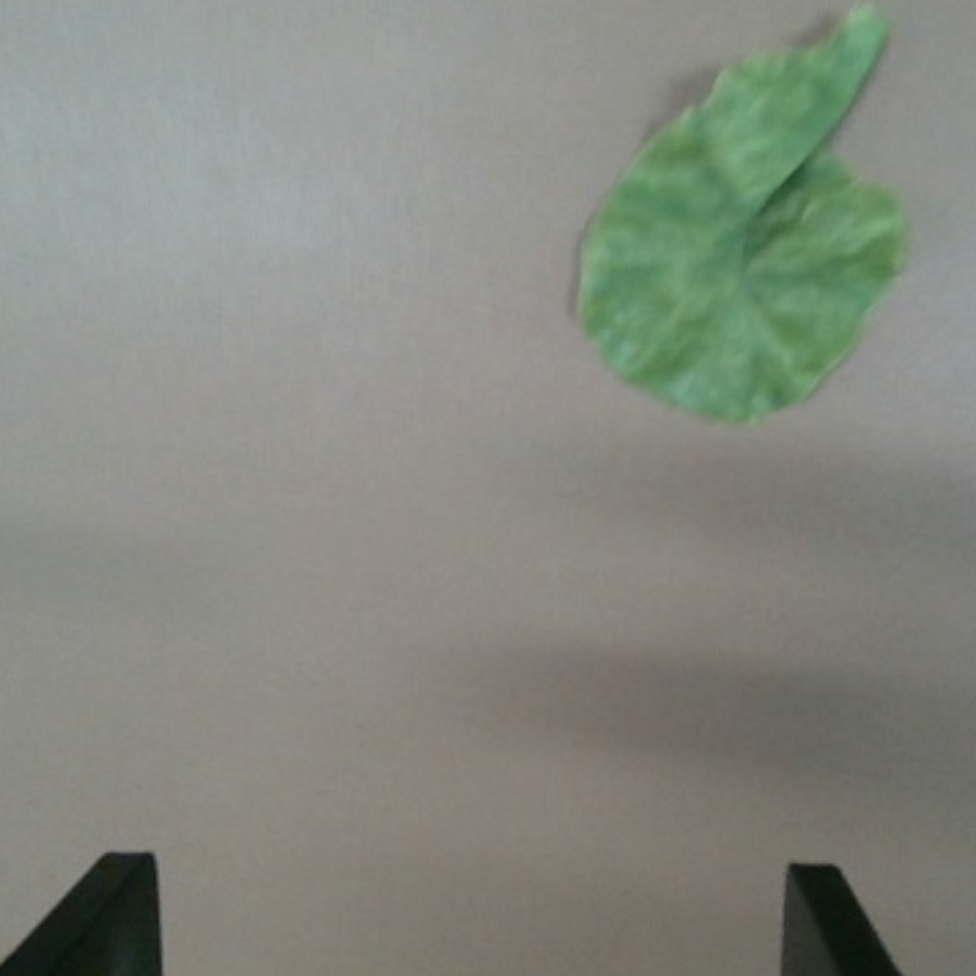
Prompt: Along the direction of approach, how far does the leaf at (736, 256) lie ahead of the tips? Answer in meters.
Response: Approx. 0.228m.

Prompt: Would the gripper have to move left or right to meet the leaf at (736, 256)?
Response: Right, that's it.

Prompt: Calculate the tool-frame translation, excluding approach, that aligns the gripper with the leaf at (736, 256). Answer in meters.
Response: Move 0.080m right and 0.135m up.

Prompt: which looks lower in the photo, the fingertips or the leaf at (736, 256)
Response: In the photo, the fingertips appear lower than the leaf at (736, 256).

